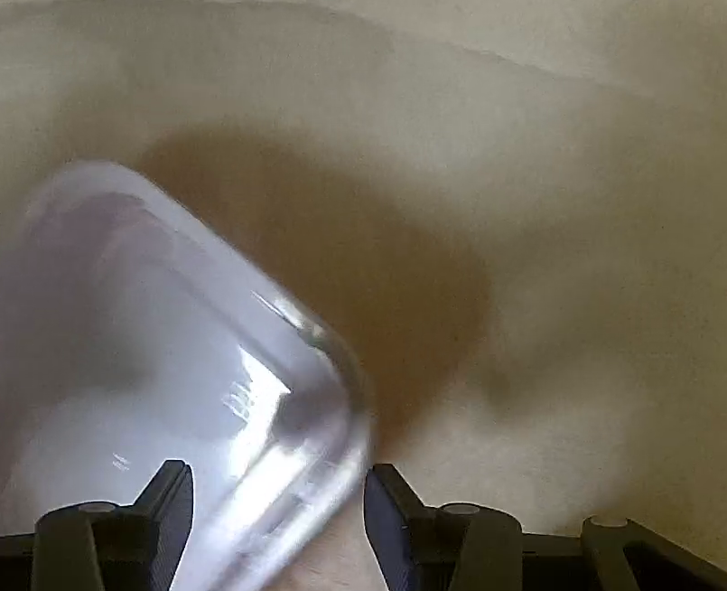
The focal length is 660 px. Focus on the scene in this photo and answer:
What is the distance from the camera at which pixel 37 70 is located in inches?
8.51

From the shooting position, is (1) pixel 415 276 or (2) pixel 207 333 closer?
(2) pixel 207 333

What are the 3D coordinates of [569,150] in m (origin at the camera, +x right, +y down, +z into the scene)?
(0.070, -0.048, 0.214)

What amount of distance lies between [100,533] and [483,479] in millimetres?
147

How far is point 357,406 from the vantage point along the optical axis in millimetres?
210

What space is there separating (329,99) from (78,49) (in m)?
0.094

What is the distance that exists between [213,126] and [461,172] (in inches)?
3.19

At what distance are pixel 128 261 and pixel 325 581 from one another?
0.412 ft

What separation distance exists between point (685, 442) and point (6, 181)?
0.256 m

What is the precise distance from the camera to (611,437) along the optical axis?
0.208m

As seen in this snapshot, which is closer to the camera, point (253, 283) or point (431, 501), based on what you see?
point (253, 283)

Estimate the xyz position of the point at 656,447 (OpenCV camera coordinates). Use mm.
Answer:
(99, 49, 205)

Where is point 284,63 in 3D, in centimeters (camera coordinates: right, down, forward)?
(-2.4, -7.6, 20.9)

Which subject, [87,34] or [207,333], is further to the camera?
[87,34]

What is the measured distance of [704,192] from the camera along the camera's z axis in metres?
0.208

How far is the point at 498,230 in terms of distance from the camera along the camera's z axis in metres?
0.214

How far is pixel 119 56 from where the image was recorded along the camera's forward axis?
21.2 cm

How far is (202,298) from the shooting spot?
18.8cm

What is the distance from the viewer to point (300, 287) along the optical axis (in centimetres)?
21.2

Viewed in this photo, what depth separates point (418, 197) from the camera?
0.694 feet

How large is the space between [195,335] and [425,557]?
113 mm
